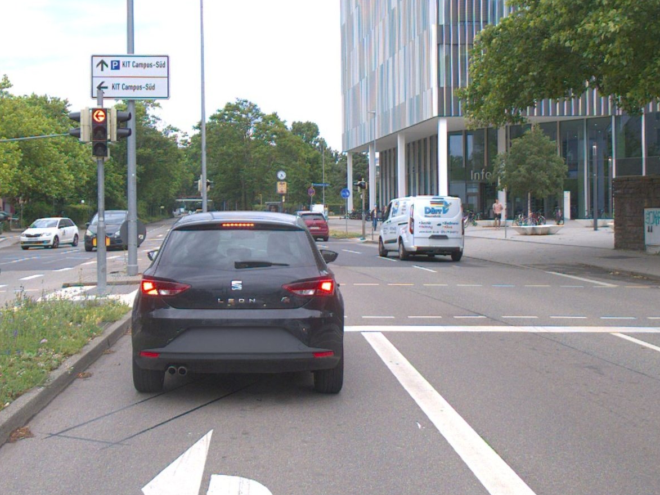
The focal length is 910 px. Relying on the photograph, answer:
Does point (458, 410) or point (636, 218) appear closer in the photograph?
point (458, 410)

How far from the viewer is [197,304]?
22.3 feet

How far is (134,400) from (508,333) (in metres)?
5.46

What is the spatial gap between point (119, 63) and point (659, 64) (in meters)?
12.1

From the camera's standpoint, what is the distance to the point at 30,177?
7257cm

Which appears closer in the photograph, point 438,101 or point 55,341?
point 55,341

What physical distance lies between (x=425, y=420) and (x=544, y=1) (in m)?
18.6

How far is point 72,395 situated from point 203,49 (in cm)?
4041

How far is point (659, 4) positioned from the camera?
20.8m

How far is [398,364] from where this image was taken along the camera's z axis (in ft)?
29.4

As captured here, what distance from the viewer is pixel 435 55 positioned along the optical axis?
231ft

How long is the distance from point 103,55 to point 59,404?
14.2 metres

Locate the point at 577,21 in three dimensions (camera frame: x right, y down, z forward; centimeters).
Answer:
(610, -533, 2263)

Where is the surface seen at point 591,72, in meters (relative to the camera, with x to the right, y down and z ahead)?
(7.99, -5.10, 28.11)

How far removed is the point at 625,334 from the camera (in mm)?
11217

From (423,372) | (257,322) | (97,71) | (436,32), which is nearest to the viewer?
(257,322)

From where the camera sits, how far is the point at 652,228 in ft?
93.7

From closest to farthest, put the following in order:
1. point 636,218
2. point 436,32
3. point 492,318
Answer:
point 492,318 < point 636,218 < point 436,32

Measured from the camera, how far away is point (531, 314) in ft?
43.3

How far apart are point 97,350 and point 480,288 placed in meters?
10.5

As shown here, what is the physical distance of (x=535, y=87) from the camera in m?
25.1

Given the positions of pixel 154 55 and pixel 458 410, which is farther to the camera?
pixel 154 55

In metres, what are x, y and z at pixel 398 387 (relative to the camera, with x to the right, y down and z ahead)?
(0.57, 1.13, 7.79)
